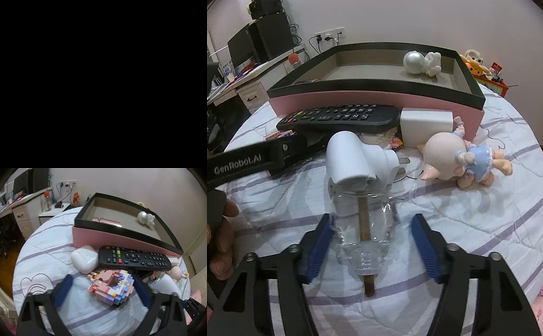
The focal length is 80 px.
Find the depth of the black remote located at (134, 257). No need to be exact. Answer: 5 inches
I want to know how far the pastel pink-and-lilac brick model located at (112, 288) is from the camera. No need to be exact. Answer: 3 inches
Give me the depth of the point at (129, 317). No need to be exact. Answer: 3 inches
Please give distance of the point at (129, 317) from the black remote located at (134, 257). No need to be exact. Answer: 4 inches
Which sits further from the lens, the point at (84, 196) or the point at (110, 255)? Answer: the point at (84, 196)
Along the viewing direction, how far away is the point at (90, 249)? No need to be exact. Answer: 5 inches
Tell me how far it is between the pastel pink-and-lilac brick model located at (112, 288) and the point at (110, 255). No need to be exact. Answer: 2 inches
